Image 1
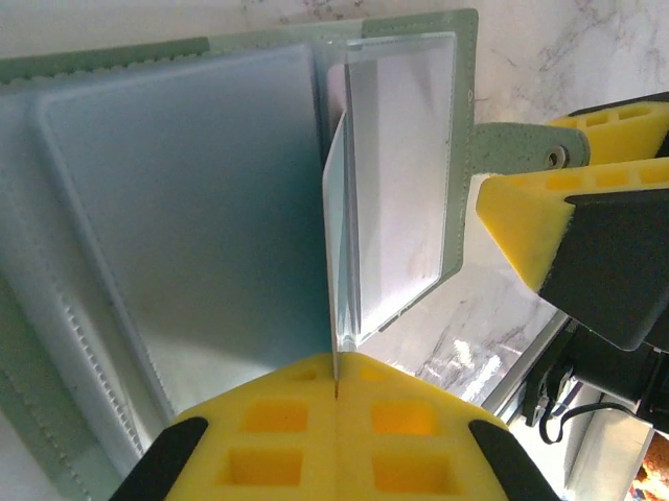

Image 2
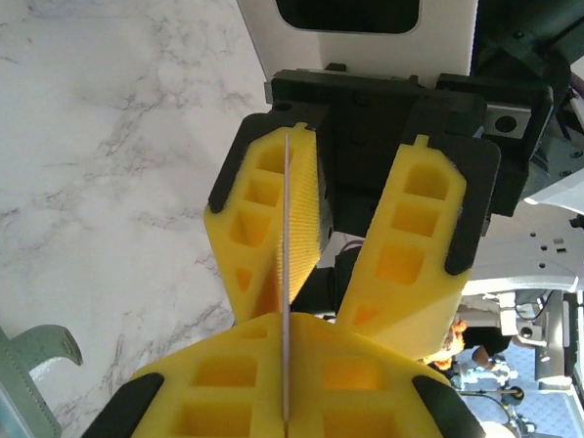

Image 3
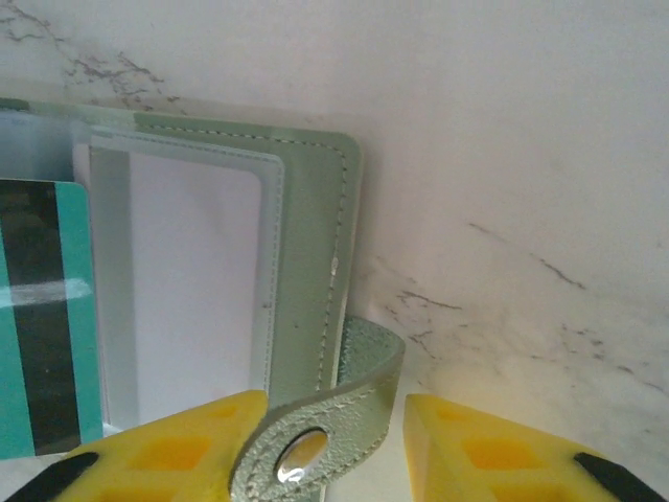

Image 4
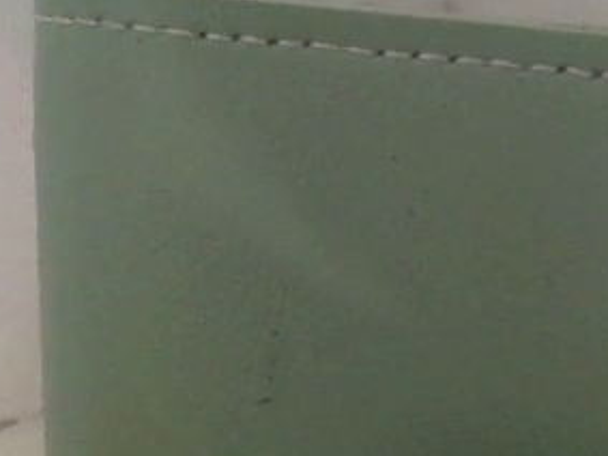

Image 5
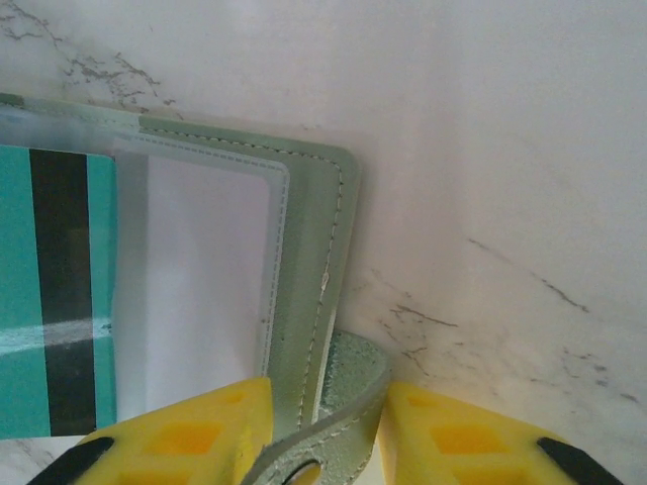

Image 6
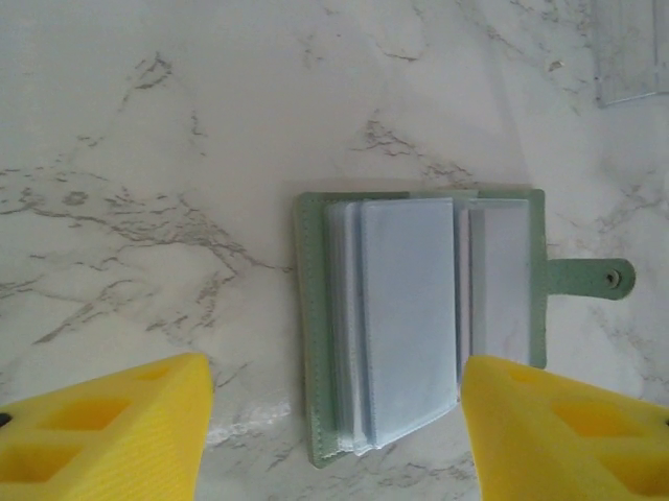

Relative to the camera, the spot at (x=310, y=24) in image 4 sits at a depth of 2.7 in.
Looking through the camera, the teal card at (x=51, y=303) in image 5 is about 4.4 in away.
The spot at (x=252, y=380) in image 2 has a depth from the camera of 2.8 in.
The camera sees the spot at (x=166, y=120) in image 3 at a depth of 3.9 in.
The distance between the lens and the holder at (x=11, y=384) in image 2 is 7.7 in.
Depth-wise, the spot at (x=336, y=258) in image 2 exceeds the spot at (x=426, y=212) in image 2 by 15.6 in.
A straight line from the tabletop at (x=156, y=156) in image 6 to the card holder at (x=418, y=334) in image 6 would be 4.6 in long.
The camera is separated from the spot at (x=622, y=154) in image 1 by 6.1 in.
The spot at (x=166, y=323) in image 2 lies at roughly 12.3 in from the camera.
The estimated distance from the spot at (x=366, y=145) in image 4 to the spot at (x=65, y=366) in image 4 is 1.4 in.
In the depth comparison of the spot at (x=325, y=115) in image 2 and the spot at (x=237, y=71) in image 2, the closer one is the spot at (x=325, y=115) in image 2.
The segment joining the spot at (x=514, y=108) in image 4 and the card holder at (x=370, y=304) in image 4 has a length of 0.8 in.
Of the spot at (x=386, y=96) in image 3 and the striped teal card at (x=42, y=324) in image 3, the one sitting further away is the striped teal card at (x=42, y=324) in image 3.
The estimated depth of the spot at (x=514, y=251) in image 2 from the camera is 15.7 in.
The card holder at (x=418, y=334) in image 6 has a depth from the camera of 6.6 in.
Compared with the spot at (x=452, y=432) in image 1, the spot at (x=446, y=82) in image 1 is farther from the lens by 3.1 in.
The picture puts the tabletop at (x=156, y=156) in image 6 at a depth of 5.0 in.
